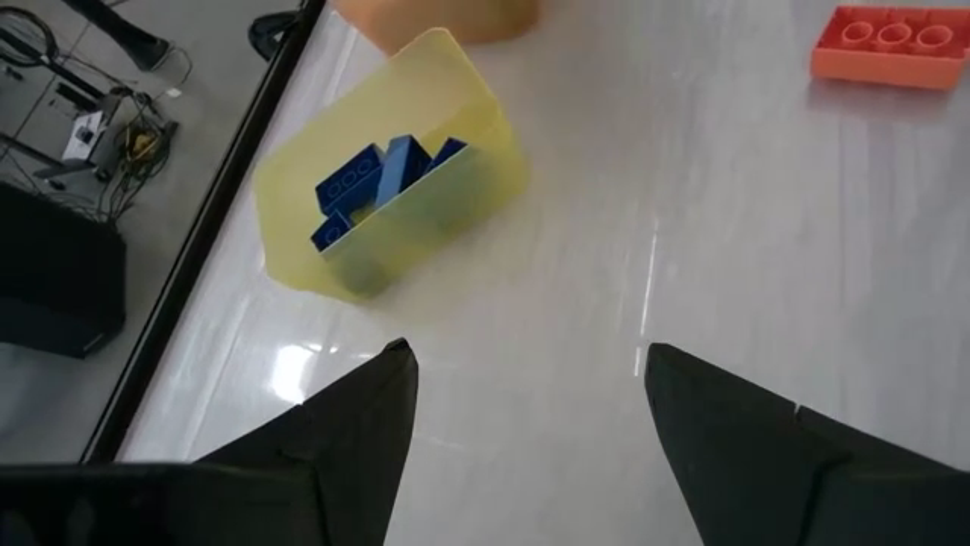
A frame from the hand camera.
Compute the left/right, up/down and forward/back components of the move to the long blue block near column 361, row 166, in the hand frame. Answer: Go 0.113 metres to the left, 0.006 metres up and 0.298 metres forward.
Compute the depth of the orange block near column 898, row 46 in camera coordinates. Answer: Roughly 0.240 metres from the viewpoint.
how far is the yellow tray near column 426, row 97 in front of gripper along the direction its pointing Answer: About 0.314 metres along the axis.
The yellow tray is on the left or the right of the end effector? Answer: The answer is left.
Gripper-to-orange block near column 898, row 46 alignment offset, please. Answer: 0.191 metres to the right and 0.081 metres up.
For alignment with the yellow tray, how much vertical motion in the tool frame does the gripper need? Answer: 0.057 metres up.
